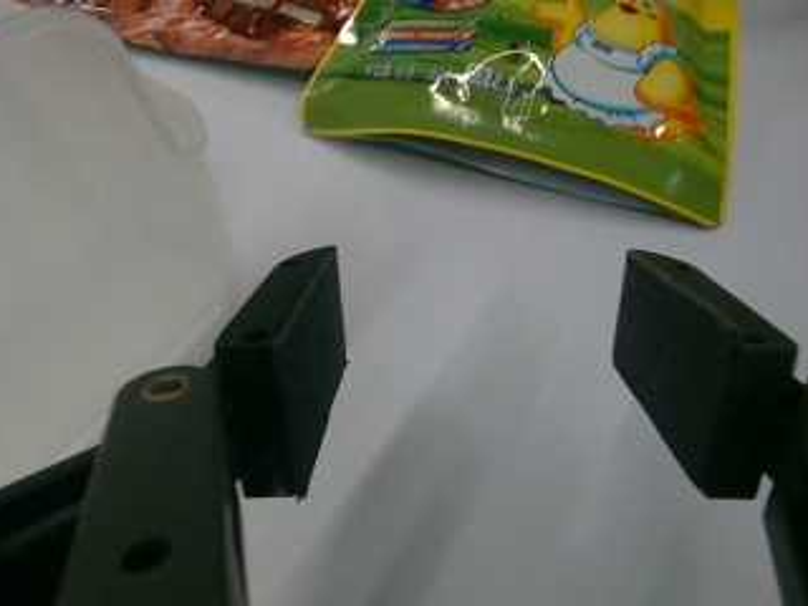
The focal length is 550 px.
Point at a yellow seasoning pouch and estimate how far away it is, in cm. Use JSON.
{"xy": [569, 94], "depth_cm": 18.4}
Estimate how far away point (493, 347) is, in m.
0.157
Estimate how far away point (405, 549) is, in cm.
12.7
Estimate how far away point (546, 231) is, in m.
0.180
